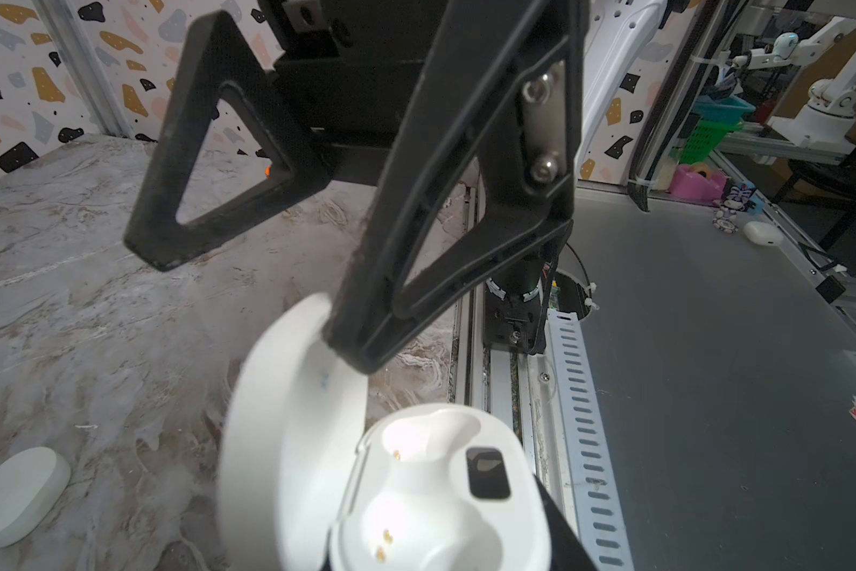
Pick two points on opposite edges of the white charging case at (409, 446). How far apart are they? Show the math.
Physical size ≈ 5.5 cm
Edge pixels: (220, 446), (520, 446)
Apparent size = 520 - 220 = 300 px
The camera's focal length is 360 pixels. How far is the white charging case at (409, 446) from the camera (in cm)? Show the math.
Distance from the camera = focal length * physical size / apparent size = 360 * 5.5 / 300 = 6.6 cm
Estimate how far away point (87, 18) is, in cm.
60.8
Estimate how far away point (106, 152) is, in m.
0.627
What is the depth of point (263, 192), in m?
0.139
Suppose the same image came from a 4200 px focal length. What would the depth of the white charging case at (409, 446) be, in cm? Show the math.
Distance from the camera = focal length * physical size / apparent size = 4200 * 5.5 / 300 = 77.0 cm
